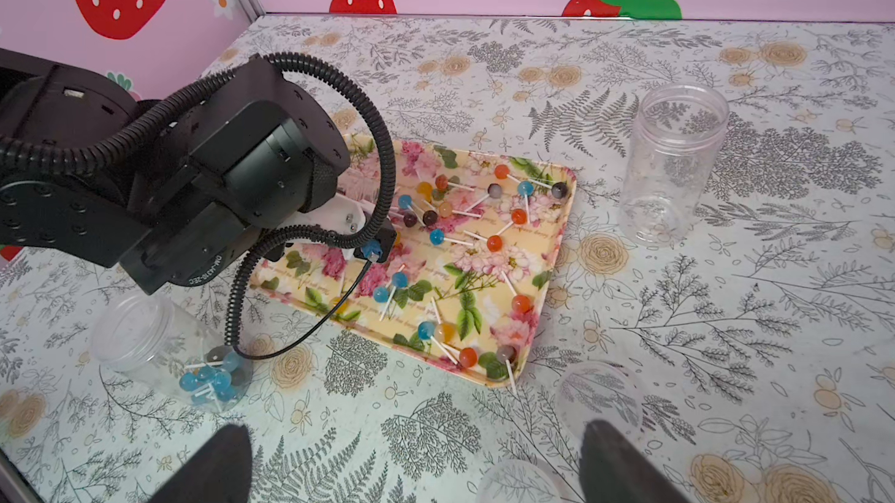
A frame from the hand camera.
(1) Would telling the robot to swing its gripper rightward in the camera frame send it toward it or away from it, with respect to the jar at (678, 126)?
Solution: toward it
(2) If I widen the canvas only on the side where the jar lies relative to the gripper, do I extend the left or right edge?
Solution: right
